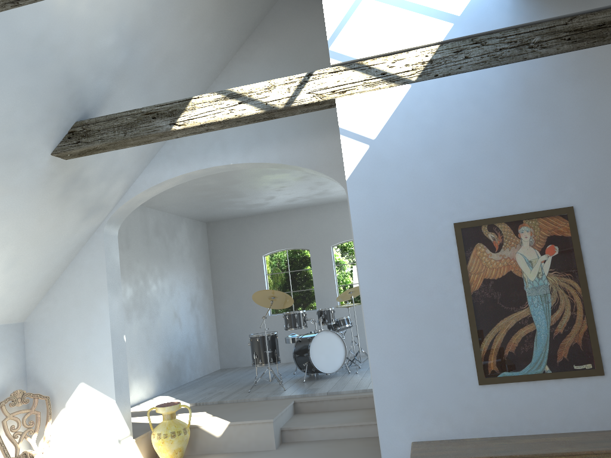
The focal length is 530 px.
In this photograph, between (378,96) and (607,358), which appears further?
(378,96)

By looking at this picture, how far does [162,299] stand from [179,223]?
1605 mm

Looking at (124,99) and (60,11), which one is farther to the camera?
(124,99)

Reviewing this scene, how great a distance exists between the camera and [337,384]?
280 inches

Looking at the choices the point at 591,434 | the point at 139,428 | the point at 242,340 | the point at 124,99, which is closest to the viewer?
the point at 591,434

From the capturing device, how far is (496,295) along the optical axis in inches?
134

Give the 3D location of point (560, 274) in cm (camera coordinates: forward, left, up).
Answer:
(332, -160, -28)

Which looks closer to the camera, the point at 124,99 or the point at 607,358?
the point at 607,358

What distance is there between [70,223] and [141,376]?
3380 mm

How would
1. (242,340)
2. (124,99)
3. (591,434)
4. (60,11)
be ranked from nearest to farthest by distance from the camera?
(591,434) < (60,11) < (124,99) < (242,340)

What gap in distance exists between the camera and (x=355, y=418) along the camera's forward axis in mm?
5884

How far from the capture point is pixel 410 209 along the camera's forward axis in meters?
3.57

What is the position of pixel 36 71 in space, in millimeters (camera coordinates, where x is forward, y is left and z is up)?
(3635, 1850, 1080)

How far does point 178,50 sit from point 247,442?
404 centimetres

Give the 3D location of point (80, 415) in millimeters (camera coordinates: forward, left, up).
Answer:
(5368, 2279, -1898)

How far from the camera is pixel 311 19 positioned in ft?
17.1

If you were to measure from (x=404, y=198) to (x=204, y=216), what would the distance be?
6916 mm

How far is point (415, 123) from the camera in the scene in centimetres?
362

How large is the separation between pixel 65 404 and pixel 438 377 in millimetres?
3956

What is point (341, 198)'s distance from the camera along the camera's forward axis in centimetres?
985

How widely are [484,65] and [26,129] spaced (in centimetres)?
330

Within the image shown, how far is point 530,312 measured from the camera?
11.0 ft

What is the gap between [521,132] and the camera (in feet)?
11.3
